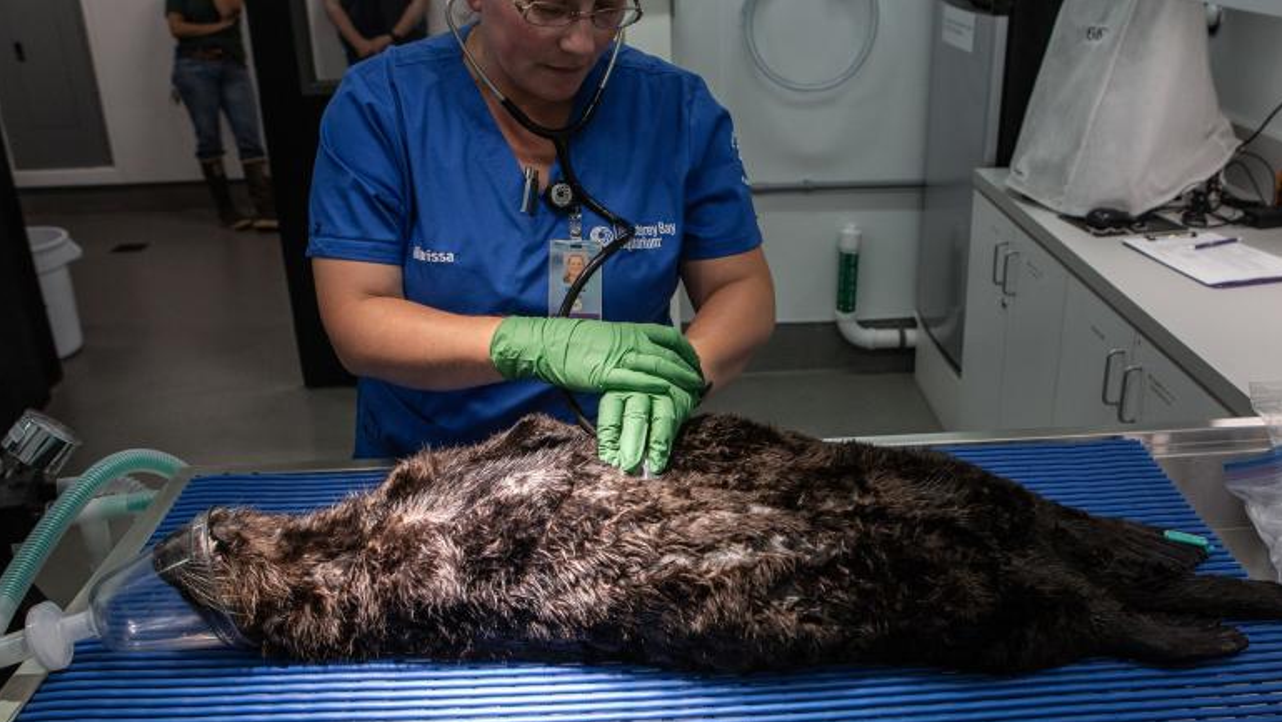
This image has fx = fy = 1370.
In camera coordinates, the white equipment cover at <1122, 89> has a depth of 89.9 in.
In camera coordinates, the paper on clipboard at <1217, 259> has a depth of 82.3 in.
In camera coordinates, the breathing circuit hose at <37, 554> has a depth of 46.4 in.
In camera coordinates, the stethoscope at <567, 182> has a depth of 54.4 in.
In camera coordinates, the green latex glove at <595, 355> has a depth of 49.3 in.
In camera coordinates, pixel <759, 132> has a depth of 120.8 in.
